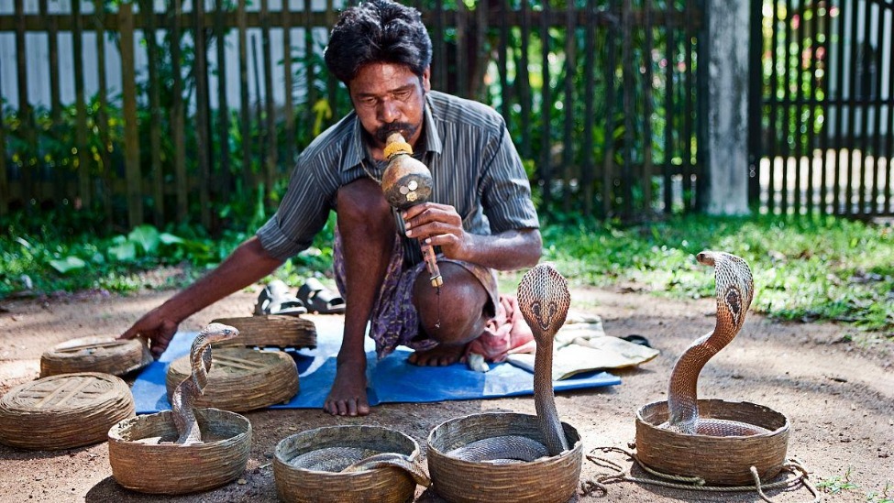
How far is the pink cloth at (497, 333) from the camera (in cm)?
401.2
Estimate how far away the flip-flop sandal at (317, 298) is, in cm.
484.8
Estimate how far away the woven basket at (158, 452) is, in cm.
263.3
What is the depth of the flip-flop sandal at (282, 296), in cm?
459.8
